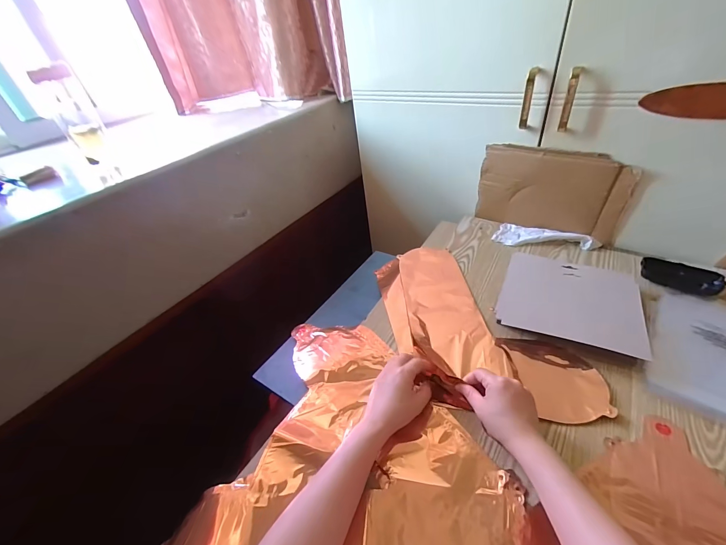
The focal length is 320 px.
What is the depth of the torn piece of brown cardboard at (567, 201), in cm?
67.0
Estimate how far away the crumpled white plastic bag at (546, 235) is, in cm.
68.3
